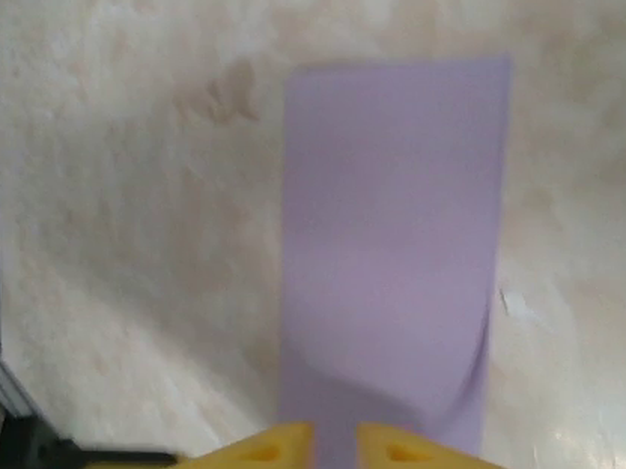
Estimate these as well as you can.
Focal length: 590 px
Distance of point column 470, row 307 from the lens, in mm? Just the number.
168
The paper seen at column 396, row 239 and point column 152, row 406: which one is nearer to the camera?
paper seen at column 396, row 239
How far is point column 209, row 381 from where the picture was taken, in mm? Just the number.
295
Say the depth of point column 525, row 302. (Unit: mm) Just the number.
153
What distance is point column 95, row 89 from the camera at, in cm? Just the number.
39.9
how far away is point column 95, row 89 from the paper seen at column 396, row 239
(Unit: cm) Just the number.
28.9
